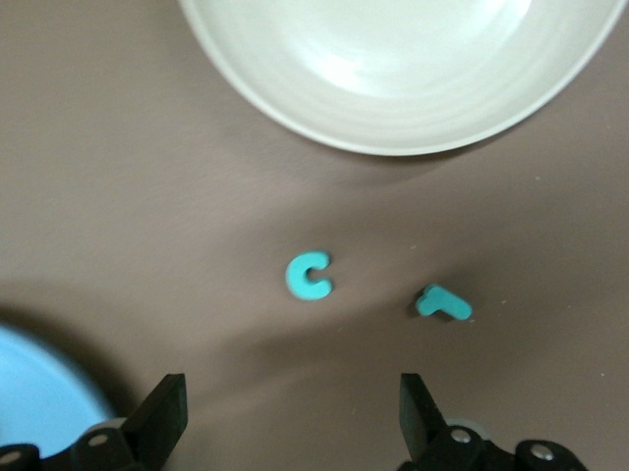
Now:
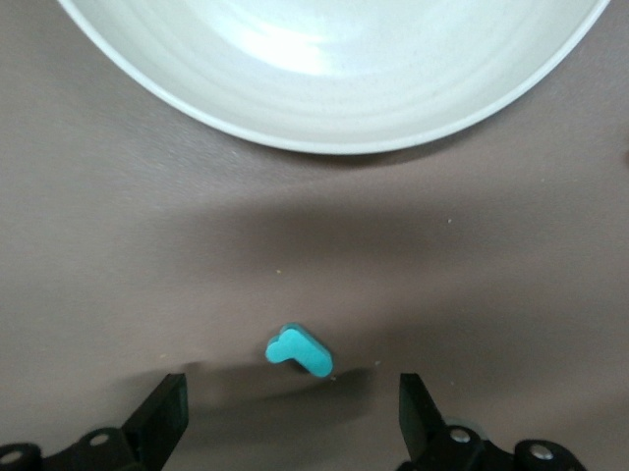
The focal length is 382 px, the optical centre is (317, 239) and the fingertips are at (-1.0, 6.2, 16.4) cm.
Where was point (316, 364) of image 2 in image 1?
[458, 310]
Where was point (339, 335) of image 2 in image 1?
[472, 282]
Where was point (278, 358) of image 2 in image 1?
[428, 311]
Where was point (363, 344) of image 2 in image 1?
[490, 288]
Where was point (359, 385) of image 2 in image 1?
[494, 322]
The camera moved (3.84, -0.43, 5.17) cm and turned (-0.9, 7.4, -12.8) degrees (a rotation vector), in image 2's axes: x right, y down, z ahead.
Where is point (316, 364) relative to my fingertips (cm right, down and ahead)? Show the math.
Match in image 1: (458, 310)
Lens distortion: small
With the camera's turn undone = (458, 310) rotated by (0.9, -7.4, 12.8) degrees = (387, 324)
Parallax in x = 387 - 316 = 71 px
Pixels from centre = 387 - 317 = 70 px
Depth = (focal length * move right - pixels from centre * move ahead) / parallax = (382 * 3.84 - 70 * 5.17) / 71 = (1466.88 - 361.9) / 71 = 1104.98 / 71 = 15.6 cm
Right of the camera = (x - centre x) * depth / focal length = (316 - 317) * 15.6 / 382 = 0.0 cm
Down from the camera = (y - centre y) * depth / focal length = (364 - 239) * 15.6 / 382 = 5.1 cm
Offset = (right, down, depth) - fingertips = (0.0, 5.1, 15.6) - (-1.0, 6.2, 16.4) = (1.0, -1.1, -0.8) cm
Between the fingers? maybe
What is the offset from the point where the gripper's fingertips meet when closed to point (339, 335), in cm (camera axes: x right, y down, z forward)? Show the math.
Match in image 1: (472, 282)
Lens distortion: small
With the camera's turn undone = (472, 282) rotated by (0.9, -7.4, 12.8) degrees = (405, 301)
Parallax in x = 405 - 339 = 66 px
Pixels from centre = 405 - 317 = 88 px
Depth = (focal length * move right - pixels from centre * move ahead) / parallax = (382 * 3.84 - 88 * 5.17) / 66 = (1466.88 - 454.96) / 66 = 1011.92 / 66 = 15.3 cm
Right of the camera = (x - centre x) * depth / focal length = (339 - 317) * 15.3 / 382 = 0.9 cm
Down from the camera = (y - centre y) * depth / focal length = (335 - 239) * 15.3 / 382 = 3.8 cm
Offset = (right, down, depth) - fingertips = (0.9, 3.8, 15.3) - (-1.0, 6.2, 16.4) = (1.9, -2.4, -1.1) cm
Between the fingers? no
